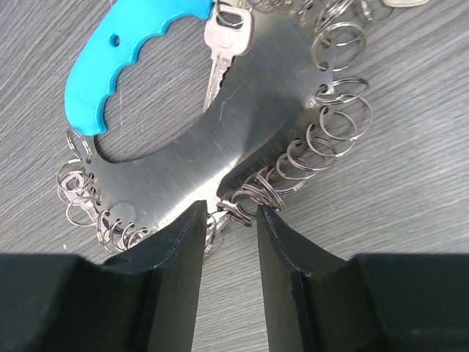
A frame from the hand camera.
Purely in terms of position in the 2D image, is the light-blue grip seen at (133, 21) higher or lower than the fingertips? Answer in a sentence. The light-blue grip seen at (133, 21) is higher in the 2D image.
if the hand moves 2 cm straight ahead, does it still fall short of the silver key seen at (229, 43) Yes.
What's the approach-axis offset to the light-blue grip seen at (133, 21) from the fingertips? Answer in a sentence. The axial distance from the jaws to the light-blue grip seen at (133, 21) is 7.3 cm.
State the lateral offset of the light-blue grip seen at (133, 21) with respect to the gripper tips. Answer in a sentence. The lateral move that lines the hand up with the light-blue grip seen at (133, 21) is 5.1 cm left.
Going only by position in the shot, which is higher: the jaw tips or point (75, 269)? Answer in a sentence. In the shot, the jaw tips appear higher than point (75, 269).
